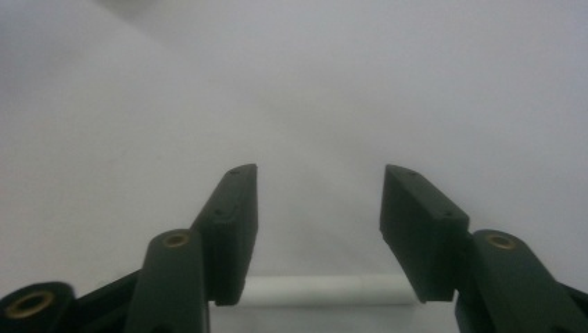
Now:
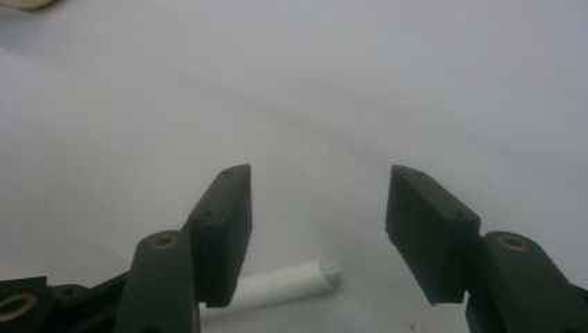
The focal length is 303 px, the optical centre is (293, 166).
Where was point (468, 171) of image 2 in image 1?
[560, 219]
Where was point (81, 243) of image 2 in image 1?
[184, 213]
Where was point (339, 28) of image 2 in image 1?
[442, 50]
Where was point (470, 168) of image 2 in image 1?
[564, 216]
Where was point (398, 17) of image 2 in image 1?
[504, 48]
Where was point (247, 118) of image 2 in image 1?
[345, 125]
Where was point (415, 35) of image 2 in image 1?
[520, 70]
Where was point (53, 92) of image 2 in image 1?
[166, 66]
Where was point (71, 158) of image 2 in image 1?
[179, 132]
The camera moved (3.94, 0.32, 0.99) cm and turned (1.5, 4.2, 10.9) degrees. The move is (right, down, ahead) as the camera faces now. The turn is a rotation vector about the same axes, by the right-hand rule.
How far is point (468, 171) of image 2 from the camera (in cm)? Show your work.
Same point in image 1: (560, 219)
Lens distortion: small
With the camera's turn undone = (560, 219) rotated by (-1.5, -4.2, -10.9) degrees = (529, 177)
Disparity in x = 529 − 468 = 61 px
Pixels from centre = 529 − 293 = 236 px
Depth = (focal length × move right − pixels from centre × move ahead) ÷ disparity = (303 × 3.94 − 236 × 0.99) ÷ 61 = (1193.82 − 233.64) ÷ 61 = 960.18 ÷ 61 = 15.7 cm
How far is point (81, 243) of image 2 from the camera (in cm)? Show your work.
Same point in image 1: (184, 213)
Lens distortion: small
With the camera's turn undone = (184, 213) rotated by (-1.5, -4.2, -10.9) degrees = (170, 245)
Disparity in x = 170 − 81 = 89 px
Pixels from centre = 170 − 293 = -123 px
Depth = (focal length × move right − pixels from centre × move ahead) ÷ disparity = (303 × 3.94 − (-123) × 0.99) ÷ 89 = (1193.82 − (-121.77)) ÷ 89 = 1315.59 ÷ 89 = 14.8 cm
